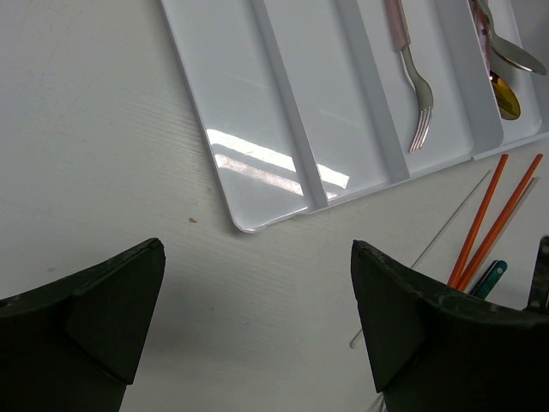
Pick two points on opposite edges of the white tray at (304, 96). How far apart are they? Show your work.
Actual size ≈ 26.7 cm
Edges: (200, 119), (473, 29)
Size in the image = √((473 − 200)² + (119 − 29)²) = 287 px
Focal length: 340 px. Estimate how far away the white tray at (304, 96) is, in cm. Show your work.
Distance from the camera = focal length × actual size / size in the image = 340 × 26.7 / 287 = 31.6 cm
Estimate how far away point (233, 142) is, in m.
0.30
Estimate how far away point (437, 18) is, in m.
0.34
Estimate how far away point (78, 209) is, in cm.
27.7
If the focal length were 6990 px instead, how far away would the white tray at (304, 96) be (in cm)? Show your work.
Distance from the camera = focal length × actual size / size in the image = 6990 × 26.7 / 287 = 650.3 cm
